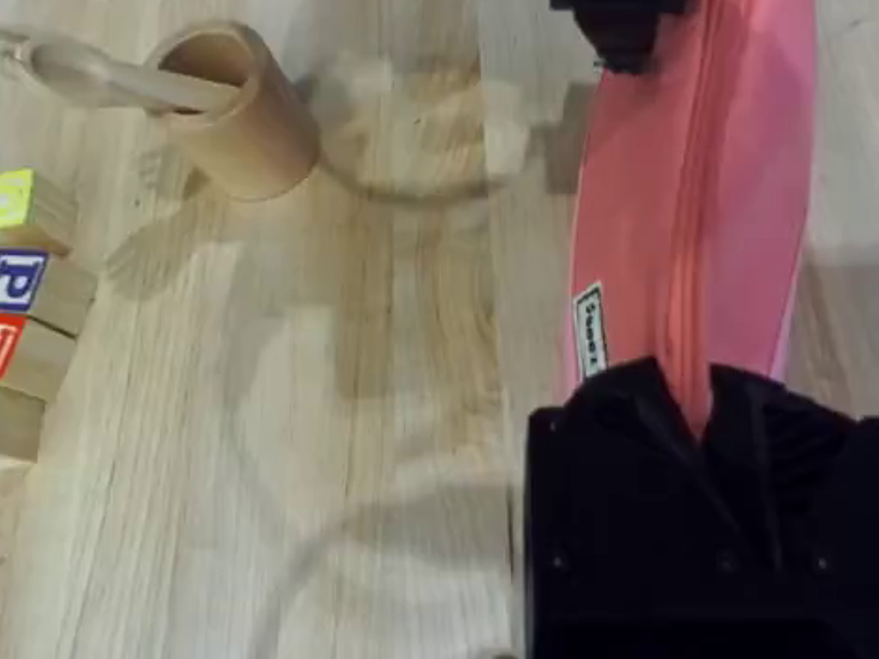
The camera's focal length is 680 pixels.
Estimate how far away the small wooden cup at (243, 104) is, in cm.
28.9
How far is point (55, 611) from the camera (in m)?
0.275
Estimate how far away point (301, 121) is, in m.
0.323
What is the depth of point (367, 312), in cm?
30.5
